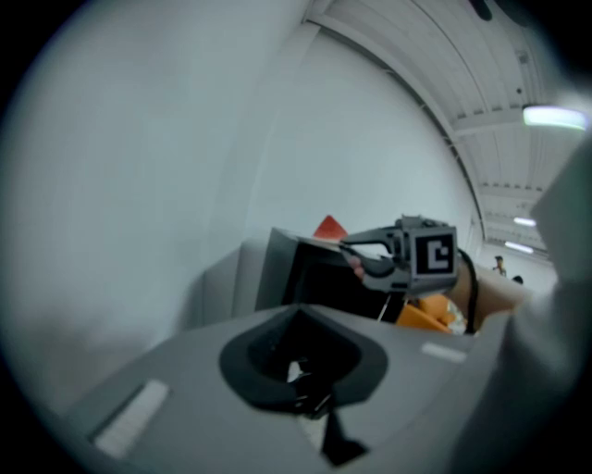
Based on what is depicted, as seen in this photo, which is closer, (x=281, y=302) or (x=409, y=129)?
(x=281, y=302)

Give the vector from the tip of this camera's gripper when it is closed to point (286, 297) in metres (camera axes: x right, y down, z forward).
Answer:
(-0.029, 0.074, 0.167)

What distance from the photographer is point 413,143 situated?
33.78 inches

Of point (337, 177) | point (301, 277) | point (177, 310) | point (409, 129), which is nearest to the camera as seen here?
point (301, 277)

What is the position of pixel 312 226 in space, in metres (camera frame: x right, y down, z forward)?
(0.081, -0.054, 0.713)

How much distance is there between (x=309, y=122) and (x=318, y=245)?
69.4cm

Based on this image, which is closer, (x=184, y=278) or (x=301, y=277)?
(x=301, y=277)

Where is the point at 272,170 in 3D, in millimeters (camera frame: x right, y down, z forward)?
(-111, -306, 605)

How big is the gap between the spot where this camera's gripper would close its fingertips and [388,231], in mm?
176

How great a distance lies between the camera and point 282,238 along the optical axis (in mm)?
372

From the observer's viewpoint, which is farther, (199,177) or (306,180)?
(306,180)

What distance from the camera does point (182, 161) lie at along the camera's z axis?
24.1 centimetres

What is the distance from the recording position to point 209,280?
0.57 m

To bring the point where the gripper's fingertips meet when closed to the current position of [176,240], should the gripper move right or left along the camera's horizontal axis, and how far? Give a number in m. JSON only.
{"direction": "left", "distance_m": 0.323}

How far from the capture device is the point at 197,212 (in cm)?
39.6

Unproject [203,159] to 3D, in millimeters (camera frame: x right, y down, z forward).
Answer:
(-272, -228, 336)

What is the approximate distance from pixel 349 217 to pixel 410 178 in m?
0.71

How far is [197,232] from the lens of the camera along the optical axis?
0.43m

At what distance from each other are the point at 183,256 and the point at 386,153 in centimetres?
122.7

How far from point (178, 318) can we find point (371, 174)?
1155mm

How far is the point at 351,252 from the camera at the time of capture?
22.7 cm

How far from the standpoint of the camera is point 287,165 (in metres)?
0.62

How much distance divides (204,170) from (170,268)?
30.2 centimetres

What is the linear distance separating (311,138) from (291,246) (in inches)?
24.79

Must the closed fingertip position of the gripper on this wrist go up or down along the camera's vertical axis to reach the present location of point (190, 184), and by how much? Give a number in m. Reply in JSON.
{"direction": "up", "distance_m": 0.193}

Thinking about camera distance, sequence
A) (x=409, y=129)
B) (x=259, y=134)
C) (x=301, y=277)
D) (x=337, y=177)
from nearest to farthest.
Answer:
1. (x=301, y=277)
2. (x=259, y=134)
3. (x=337, y=177)
4. (x=409, y=129)

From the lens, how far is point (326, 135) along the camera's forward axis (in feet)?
2.12
